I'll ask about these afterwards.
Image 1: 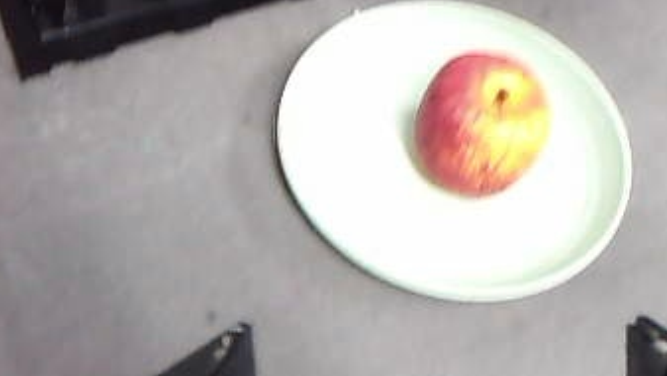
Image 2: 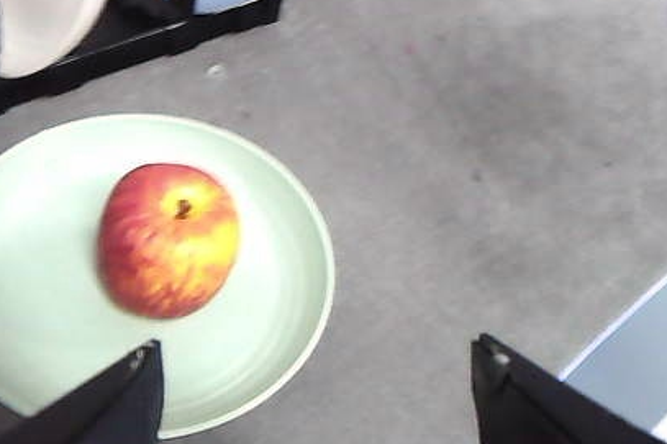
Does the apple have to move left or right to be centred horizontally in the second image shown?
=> right
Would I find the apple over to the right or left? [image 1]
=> right
